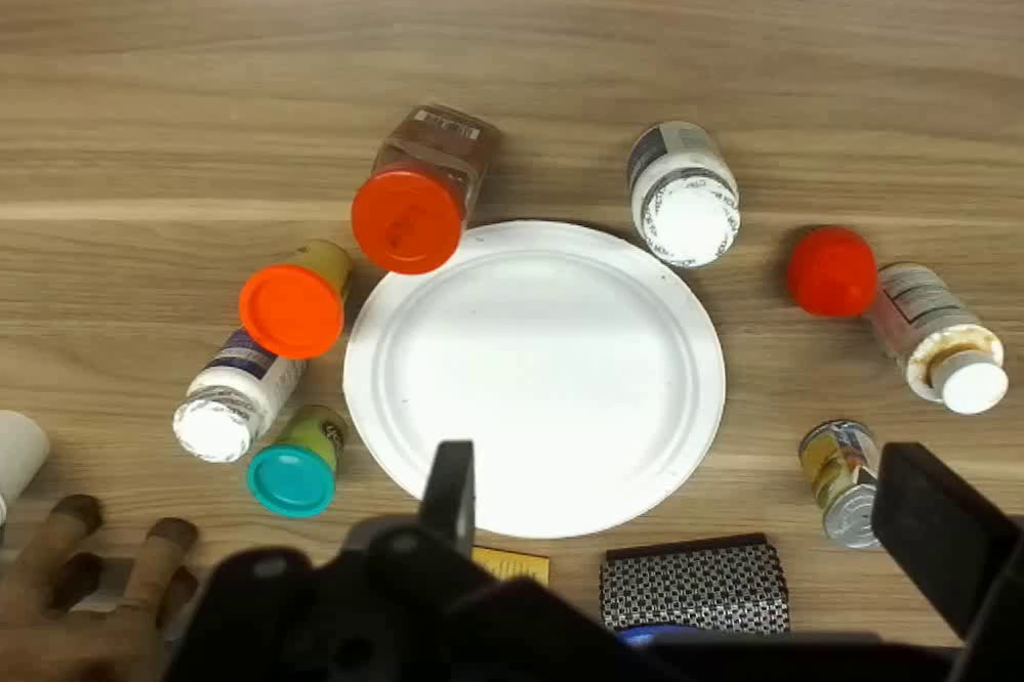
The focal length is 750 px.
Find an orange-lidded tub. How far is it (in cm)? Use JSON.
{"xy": [294, 303], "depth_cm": 37.8}
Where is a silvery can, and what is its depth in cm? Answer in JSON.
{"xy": [840, 476], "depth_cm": 41.6}
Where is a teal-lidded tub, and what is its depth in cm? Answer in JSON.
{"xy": [297, 467], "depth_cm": 43.3}
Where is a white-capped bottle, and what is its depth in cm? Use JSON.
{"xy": [937, 334], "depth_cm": 33.9}
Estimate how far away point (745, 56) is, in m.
0.35
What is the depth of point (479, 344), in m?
0.44
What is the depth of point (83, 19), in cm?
36.6
